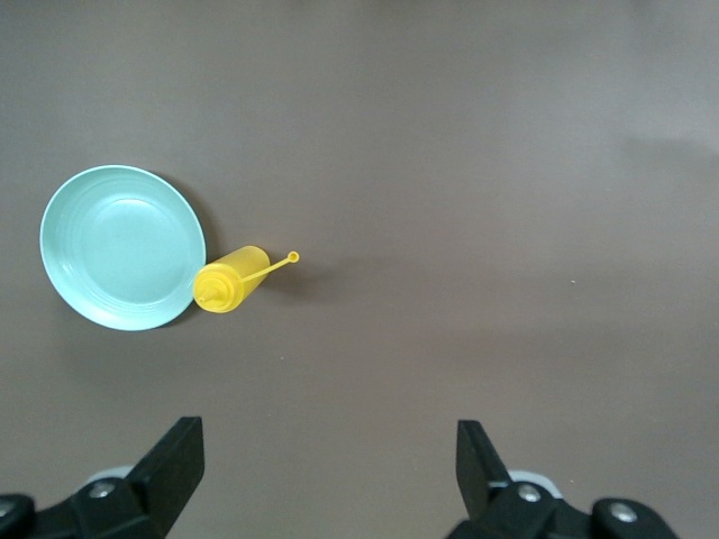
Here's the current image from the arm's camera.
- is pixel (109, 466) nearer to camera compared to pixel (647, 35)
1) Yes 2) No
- 2) No
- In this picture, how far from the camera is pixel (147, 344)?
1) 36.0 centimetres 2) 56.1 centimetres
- 2) 56.1 centimetres
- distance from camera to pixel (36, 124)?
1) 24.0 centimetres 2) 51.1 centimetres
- 2) 51.1 centimetres
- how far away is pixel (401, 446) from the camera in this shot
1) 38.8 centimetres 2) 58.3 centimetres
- 2) 58.3 centimetres
